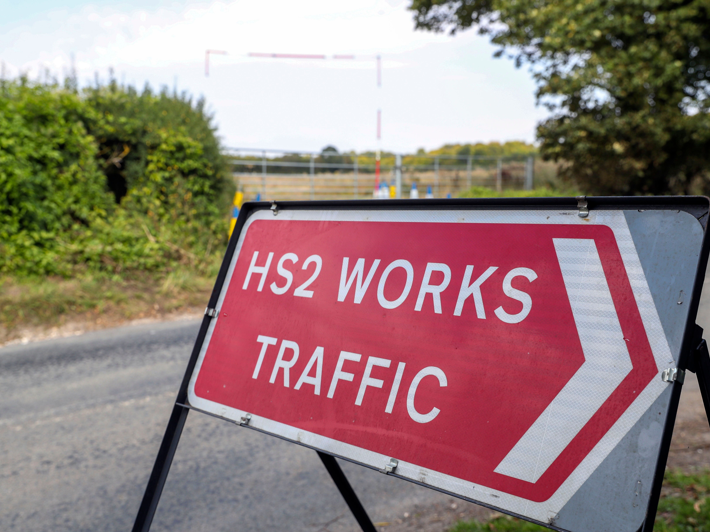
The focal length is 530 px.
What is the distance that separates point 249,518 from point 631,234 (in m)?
2.42

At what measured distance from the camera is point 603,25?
46.2 ft

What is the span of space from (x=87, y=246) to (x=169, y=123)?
2.91 m

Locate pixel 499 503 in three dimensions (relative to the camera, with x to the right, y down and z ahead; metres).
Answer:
(0.36, 0.58, 1.30)

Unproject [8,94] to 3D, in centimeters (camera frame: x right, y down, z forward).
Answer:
(-517, -256, 811)

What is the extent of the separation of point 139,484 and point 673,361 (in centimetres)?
302

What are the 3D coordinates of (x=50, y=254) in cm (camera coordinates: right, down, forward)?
(-429, -16, 767)

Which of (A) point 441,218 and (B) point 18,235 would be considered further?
(B) point 18,235

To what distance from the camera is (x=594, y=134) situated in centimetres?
1557

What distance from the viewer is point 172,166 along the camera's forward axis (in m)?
9.48

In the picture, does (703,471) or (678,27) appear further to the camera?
(678,27)

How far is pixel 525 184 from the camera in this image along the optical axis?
24311mm

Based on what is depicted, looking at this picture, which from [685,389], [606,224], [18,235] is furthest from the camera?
[18,235]

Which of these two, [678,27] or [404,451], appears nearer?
[404,451]

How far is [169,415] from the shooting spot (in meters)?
4.02

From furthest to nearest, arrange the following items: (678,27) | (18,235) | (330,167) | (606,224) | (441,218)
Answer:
(330,167), (678,27), (18,235), (441,218), (606,224)

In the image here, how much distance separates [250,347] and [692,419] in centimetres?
359

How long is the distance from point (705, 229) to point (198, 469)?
10.2 ft

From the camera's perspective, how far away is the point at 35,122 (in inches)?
308

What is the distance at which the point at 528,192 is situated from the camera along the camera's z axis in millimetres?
21613

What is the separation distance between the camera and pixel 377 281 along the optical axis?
1637 millimetres

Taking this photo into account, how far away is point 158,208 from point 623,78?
1274cm

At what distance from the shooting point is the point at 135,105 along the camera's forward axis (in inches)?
378
